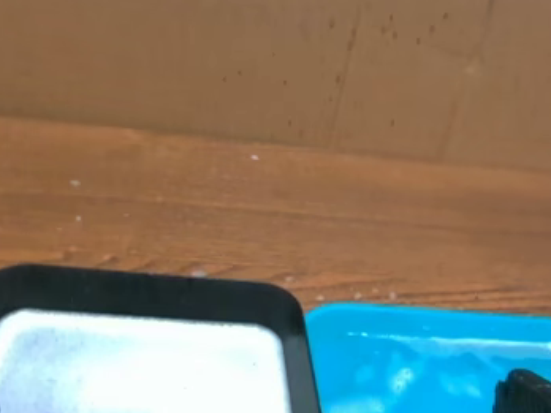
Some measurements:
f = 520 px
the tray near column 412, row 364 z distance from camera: 33.0 cm.
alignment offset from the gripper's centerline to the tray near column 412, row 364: 10.6 cm to the right, 16.2 cm down.
